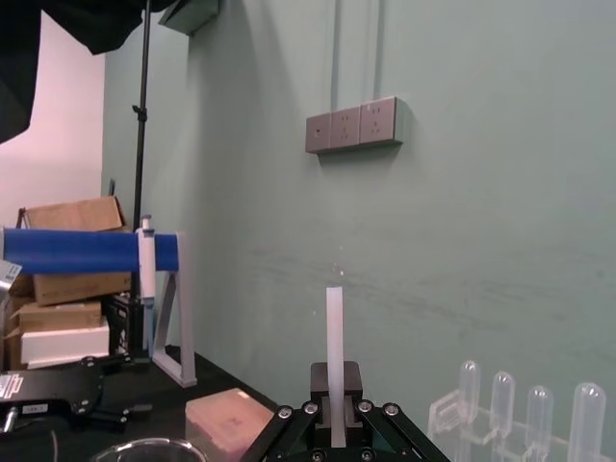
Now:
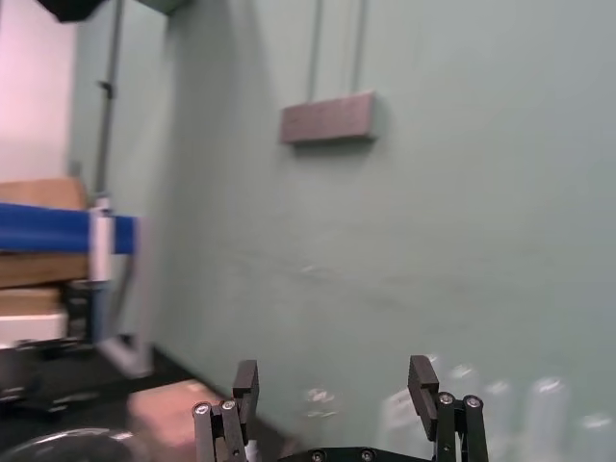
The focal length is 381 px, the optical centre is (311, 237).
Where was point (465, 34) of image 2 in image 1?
[485, 33]
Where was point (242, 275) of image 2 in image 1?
[276, 283]
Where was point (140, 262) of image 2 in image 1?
[180, 276]
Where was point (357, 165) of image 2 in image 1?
[384, 170]
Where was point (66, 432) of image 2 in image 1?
[136, 441]
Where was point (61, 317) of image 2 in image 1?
[105, 329]
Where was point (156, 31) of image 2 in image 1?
[180, 52]
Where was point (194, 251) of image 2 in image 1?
[229, 262]
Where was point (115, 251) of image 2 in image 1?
[156, 268]
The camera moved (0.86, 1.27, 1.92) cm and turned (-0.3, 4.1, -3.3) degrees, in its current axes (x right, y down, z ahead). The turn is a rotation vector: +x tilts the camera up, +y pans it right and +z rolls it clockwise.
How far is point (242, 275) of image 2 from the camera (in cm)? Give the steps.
In image 1: (276, 283)
Lens distortion: small
Without the rotation = (276, 283) rotated by (0.3, -4.1, 3.3) degrees = (246, 279)
Disparity in x = 246 − 242 = 4 px, too small to triangulate
Depth ≈ 104.5 cm
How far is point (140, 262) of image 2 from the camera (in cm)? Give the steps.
In image 1: (180, 276)
Lens distortion: small
Without the rotation = (180, 276) rotated by (0.3, -4.1, 3.3) degrees = (147, 266)
Disparity in x = 147 − 140 = 7 px, too small to triangulate
Depth ≈ 66.1 cm
